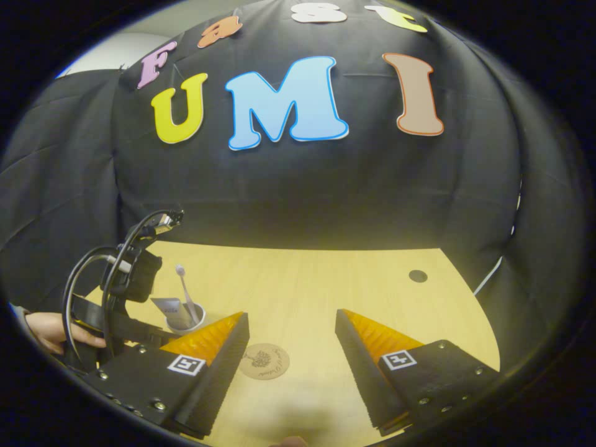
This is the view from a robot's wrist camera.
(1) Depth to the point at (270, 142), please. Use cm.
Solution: 50.8
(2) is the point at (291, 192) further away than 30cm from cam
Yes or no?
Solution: Yes
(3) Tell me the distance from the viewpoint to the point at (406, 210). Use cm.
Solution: 51.8
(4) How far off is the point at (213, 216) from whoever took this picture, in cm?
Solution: 66.6
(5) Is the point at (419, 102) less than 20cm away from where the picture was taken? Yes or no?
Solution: No
